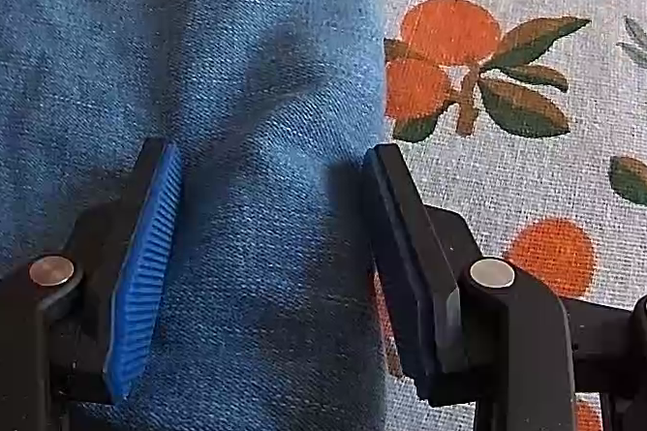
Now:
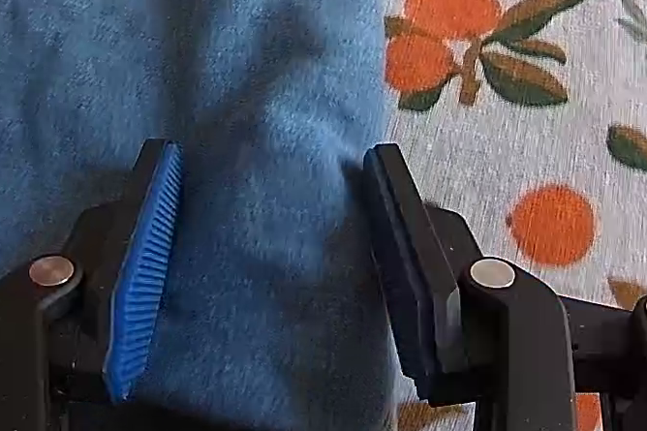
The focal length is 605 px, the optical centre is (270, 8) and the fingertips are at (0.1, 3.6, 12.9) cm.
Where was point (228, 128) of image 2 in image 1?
[220, 154]
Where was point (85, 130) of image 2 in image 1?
[71, 155]
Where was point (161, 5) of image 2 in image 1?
[153, 22]
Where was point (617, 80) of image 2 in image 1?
[620, 108]
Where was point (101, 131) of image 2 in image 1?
[87, 155]
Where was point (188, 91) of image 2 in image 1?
[179, 116]
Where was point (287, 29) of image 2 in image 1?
[283, 57]
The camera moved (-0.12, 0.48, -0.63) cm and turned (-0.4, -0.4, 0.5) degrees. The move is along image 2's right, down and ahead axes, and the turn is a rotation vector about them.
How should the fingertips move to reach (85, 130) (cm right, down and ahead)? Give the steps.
Match in image 1: (71, 155)
Lens distortion: too large to triangulate
Estimated depth ≈ 13.4 cm
Right of the camera ≈ -4.3 cm
Down from the camera ≈ 2.8 cm
Offset = (right, down, depth) − fingertips = (-4.3, 2.8, 13.4) − (0.1, 3.6, 12.9) = (-4.4, -0.8, 0.5) cm
Would closing now pinch that exact spot? maybe
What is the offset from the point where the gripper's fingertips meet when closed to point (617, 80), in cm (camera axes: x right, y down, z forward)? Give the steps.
Match in image 1: (620, 108)
Lens distortion: too large to triangulate
Estimated depth ≈ 13.9 cm
Right of the camera ≈ 9.1 cm
Down from the camera ≈ 1.9 cm
Offset = (right, down, depth) − fingertips = (9.1, 1.9, 13.9) − (0.1, 3.6, 12.9) = (9.0, -1.7, 1.0) cm
Would closing now pinch that exact spot? no
